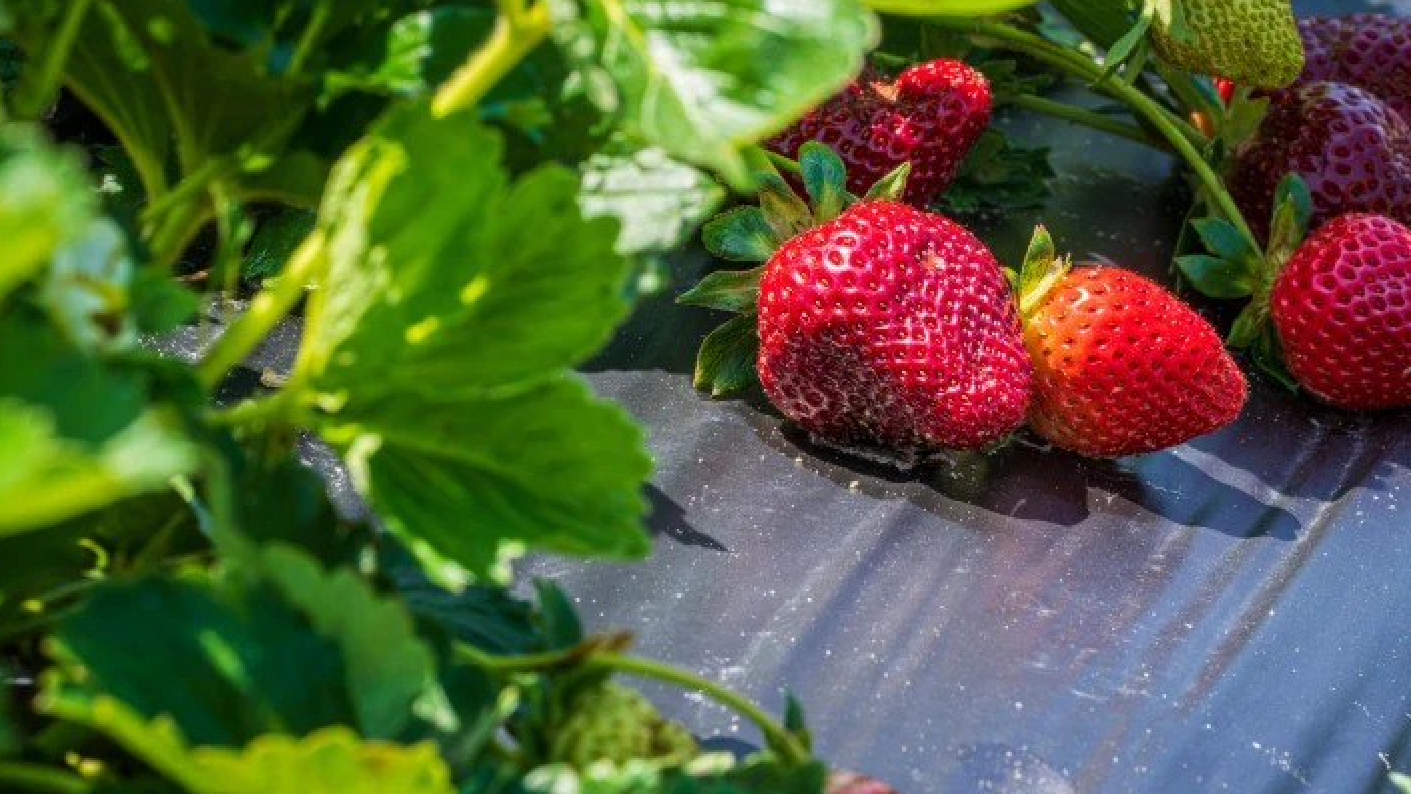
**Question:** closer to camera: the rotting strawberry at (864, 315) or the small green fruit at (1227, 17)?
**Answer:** the rotting strawberry

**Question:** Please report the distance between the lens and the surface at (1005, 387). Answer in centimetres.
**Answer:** approx. 40.6cm

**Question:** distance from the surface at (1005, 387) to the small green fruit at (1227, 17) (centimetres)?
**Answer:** approx. 10.6cm

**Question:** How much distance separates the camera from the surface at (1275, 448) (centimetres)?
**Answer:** approx. 44.5cm

